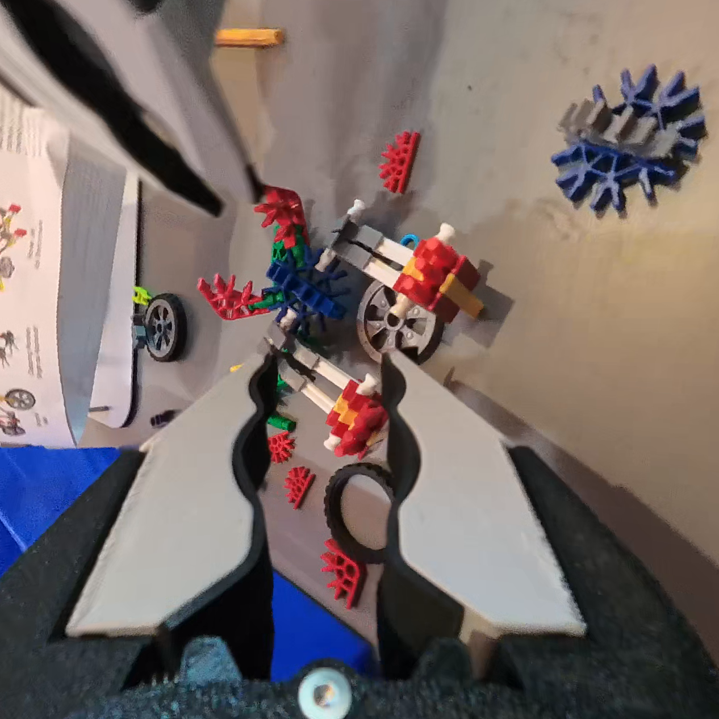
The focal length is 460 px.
the grey spoked wheel located at (400,322) depth estimate - 19.1 cm
lens-to-blue snowflake hub located at (302,283) distance - 19.5 cm
estimated 3D distance, the grey spoked wheel located at (400,322) to the blue snowflake hub located at (302,283) - 4.4 cm
pixel (605,589) to pixel (36,658) dist - 7.8 cm
